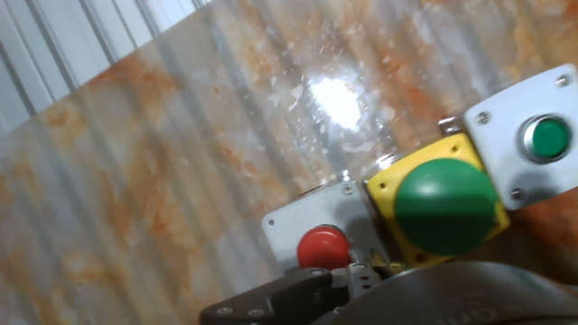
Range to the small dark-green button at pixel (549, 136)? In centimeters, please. 24.5 cm.
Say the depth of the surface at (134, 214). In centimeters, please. 36.5 cm.
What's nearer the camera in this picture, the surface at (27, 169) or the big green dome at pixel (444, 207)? The big green dome at pixel (444, 207).
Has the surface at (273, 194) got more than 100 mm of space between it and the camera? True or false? True.
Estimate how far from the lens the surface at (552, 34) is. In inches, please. 12.6 in.
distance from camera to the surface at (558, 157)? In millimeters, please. 246 mm.
